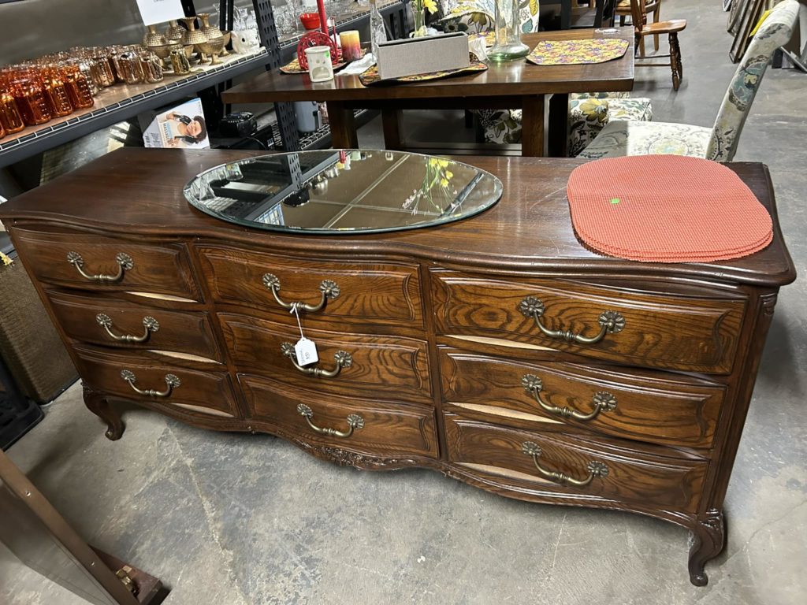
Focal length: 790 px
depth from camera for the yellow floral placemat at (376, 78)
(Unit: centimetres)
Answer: Close to 258 centimetres.
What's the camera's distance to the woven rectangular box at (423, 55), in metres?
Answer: About 2.52 metres from the camera.
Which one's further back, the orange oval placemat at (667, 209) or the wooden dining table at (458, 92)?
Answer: The farther one is the wooden dining table.
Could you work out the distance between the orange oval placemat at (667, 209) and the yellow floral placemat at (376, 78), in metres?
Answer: ~1.22 metres
